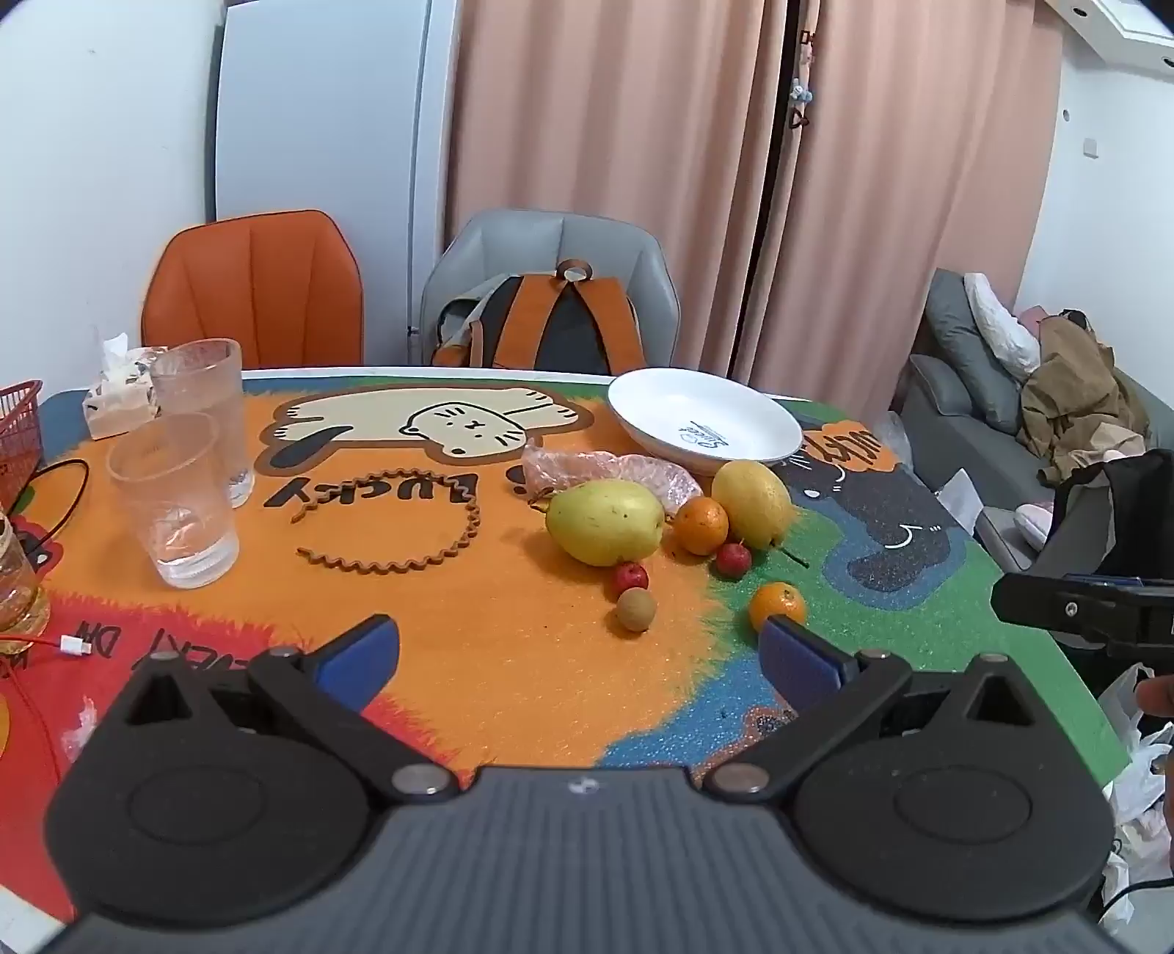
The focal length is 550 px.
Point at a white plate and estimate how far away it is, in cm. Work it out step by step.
Location: (704, 422)
Endpoints: (608, 391), (792, 453)
Apparent size = √((792 - 608)² + (453 - 391)²) = 194 px
Real size ≈ 19.6 cm
Distance from the camera = focal length · real size / apparent size = 550 · 19.6 / 194 = 55.6 cm
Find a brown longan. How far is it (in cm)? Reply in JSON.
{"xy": [636, 609], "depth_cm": 32.9}
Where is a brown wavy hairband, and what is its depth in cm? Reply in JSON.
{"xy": [384, 568], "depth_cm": 35.0}
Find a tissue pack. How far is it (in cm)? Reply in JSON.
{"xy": [118, 392], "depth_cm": 42.2}
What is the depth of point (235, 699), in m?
0.07
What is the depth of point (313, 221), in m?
0.94
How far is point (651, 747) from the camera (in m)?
0.27
